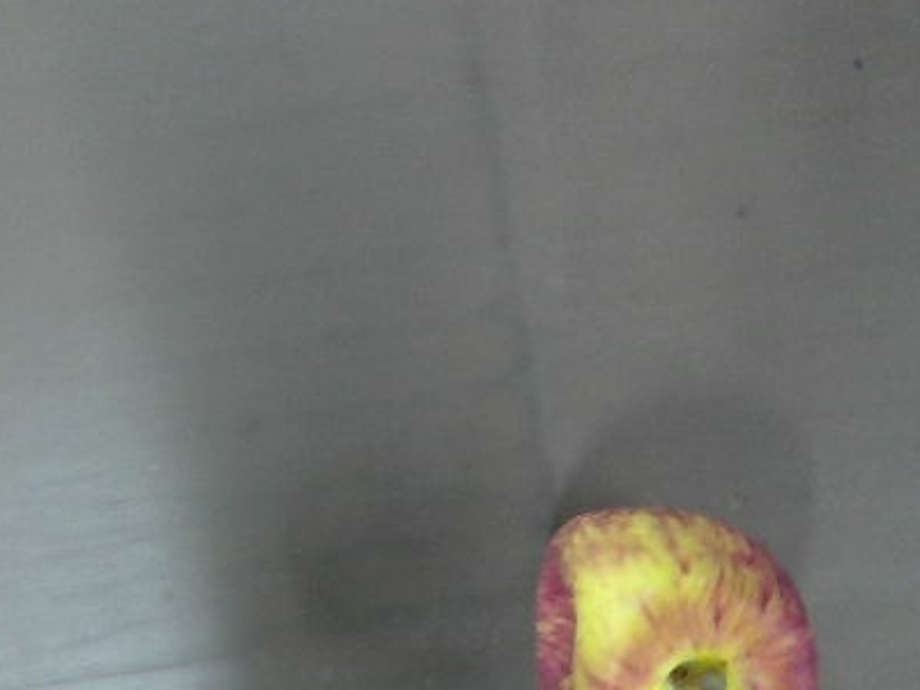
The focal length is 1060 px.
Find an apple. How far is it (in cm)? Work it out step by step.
Location: (679, 665)
Opposite edges: (539, 656), (815, 656)
Apparent span = 815 − 539 = 276 px
Physical span ≈ 6.4 cm
Distance = focal length × physical span ÷ apparent span = 1060 × 6.4 ÷ 276 = 24.6 cm
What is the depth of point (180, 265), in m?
0.296
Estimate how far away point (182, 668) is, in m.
0.308
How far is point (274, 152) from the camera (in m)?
0.293
